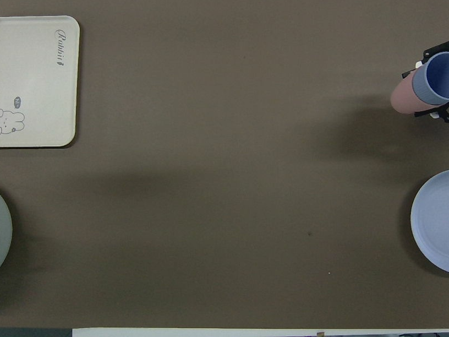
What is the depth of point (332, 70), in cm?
87.9
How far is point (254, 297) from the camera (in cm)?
81.7
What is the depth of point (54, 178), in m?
0.844
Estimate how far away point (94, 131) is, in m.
0.857
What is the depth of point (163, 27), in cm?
88.6
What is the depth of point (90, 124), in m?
0.858
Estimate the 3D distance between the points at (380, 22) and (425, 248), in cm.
52.0
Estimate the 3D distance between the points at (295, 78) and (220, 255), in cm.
43.4
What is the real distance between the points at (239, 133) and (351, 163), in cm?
26.3
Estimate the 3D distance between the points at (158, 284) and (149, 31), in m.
0.575
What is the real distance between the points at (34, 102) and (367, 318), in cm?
88.5
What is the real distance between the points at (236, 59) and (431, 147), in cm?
48.7
